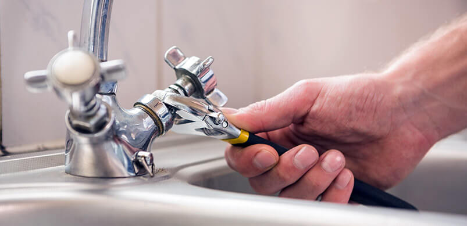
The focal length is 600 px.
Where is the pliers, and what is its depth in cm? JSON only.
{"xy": [236, 136], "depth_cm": 39.5}
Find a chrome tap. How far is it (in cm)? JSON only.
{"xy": [111, 123], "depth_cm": 33.2}
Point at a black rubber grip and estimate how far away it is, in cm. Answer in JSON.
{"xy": [359, 185], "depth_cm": 44.5}
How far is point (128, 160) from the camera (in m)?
0.348
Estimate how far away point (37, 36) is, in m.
0.425
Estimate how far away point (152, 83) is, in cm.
53.0
